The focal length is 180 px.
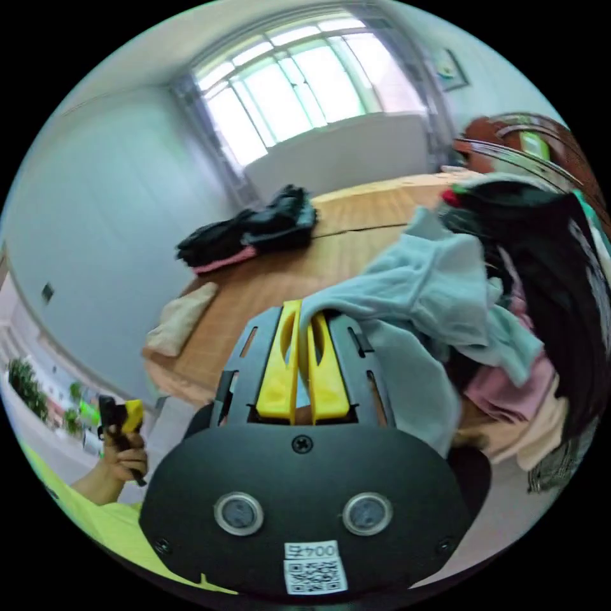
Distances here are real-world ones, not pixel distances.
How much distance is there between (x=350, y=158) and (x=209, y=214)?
5.219 ft

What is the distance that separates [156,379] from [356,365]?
85.4 cm

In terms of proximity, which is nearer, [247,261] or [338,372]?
[338,372]

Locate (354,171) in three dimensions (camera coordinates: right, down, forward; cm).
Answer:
(49.0, -145.2, 149.6)

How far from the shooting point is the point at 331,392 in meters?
0.065

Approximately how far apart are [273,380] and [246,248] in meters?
0.812

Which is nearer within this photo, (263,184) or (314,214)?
(314,214)

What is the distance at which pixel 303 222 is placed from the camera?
2.076 feet

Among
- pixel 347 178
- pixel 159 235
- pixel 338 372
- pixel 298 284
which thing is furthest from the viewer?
pixel 347 178

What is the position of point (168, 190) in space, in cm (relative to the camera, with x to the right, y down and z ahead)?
(-129.4, -111.5, 112.7)

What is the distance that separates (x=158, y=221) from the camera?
3.596ft

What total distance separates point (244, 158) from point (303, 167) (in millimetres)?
755

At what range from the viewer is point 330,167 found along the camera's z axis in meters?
1.520

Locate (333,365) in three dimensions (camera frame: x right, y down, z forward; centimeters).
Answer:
(1.1, 2.4, 7.6)

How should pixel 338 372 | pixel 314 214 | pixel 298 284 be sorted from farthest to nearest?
pixel 314 214
pixel 298 284
pixel 338 372

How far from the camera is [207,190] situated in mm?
1519

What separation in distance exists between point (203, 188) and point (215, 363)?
1994mm

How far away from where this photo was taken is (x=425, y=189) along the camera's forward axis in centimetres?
73.6

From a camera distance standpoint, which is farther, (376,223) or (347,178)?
(347,178)

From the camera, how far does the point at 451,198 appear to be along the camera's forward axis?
1.389ft

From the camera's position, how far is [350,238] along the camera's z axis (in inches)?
23.97

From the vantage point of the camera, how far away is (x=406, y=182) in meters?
0.885

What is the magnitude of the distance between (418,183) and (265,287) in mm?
1135
